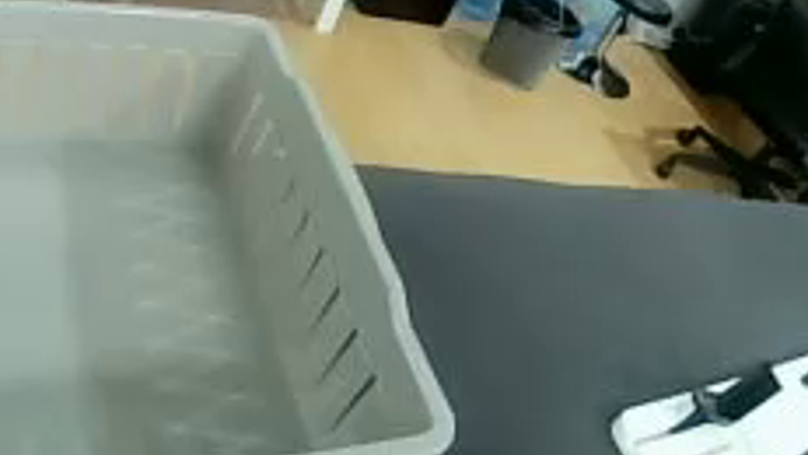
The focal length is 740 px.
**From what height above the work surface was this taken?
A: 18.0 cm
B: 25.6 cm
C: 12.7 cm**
B

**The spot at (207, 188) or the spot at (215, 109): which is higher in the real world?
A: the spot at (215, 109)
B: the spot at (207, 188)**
A

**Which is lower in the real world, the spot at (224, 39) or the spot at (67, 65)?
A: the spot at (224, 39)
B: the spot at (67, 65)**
B

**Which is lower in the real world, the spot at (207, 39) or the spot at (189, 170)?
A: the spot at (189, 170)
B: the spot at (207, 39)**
A

